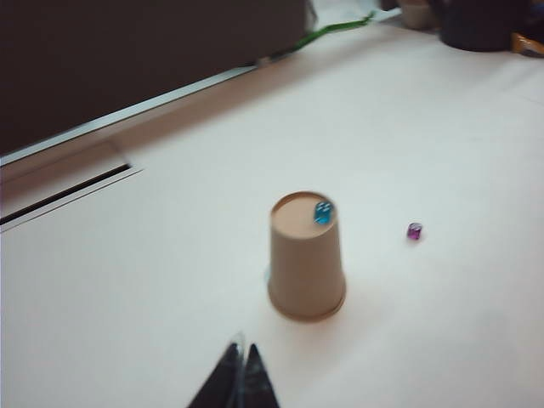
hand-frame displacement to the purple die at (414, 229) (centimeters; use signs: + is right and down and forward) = (+14.0, +12.7, +26.0)
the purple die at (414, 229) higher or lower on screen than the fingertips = higher
